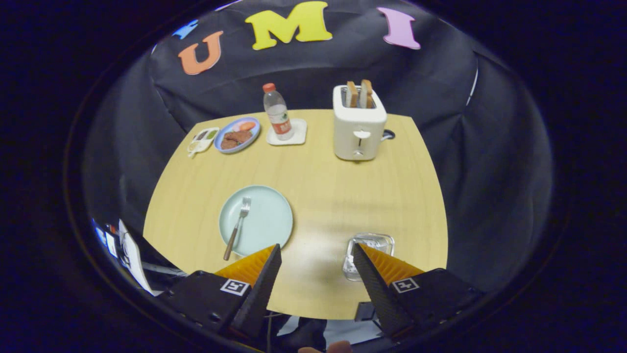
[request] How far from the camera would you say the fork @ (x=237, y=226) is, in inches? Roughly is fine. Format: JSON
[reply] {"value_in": 13}
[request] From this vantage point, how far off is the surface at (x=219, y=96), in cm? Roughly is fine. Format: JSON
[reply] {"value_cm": 61}
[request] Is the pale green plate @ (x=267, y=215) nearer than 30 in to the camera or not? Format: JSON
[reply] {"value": true}
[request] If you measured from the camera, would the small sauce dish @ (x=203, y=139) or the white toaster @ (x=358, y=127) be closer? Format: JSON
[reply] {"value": "white toaster"}
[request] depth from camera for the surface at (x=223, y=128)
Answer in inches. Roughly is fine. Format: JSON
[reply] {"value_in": 22}
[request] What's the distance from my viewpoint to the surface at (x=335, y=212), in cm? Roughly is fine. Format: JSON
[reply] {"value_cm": 37}
